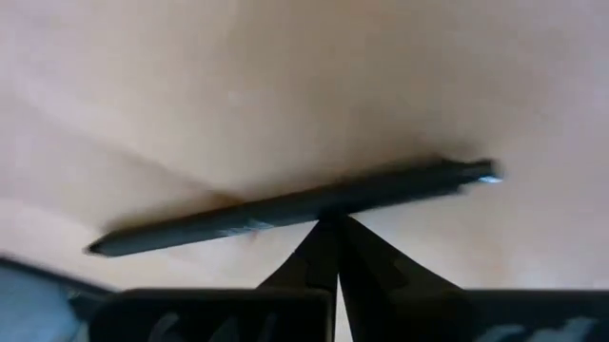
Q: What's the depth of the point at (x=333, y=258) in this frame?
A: Approximately 72 mm.
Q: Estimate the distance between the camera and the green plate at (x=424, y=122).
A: Not found.
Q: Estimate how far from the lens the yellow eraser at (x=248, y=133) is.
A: No yellow eraser in view.
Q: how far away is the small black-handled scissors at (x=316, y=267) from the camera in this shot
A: Not in this picture.
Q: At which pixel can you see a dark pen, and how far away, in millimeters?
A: (x=295, y=206), 99 mm
